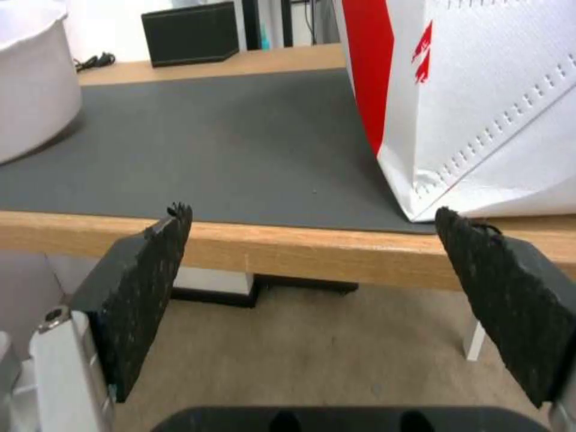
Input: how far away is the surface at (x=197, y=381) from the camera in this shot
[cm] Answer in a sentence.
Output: I'd say 106.1 centimetres.
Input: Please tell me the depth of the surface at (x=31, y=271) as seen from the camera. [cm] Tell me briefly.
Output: Roughly 106.7 centimetres.
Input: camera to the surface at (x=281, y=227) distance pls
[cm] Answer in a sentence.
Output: The depth is 23.5 centimetres.
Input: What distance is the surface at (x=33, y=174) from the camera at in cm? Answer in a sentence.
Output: It's about 34.7 centimetres away.
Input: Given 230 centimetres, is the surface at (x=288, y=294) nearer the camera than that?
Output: Yes
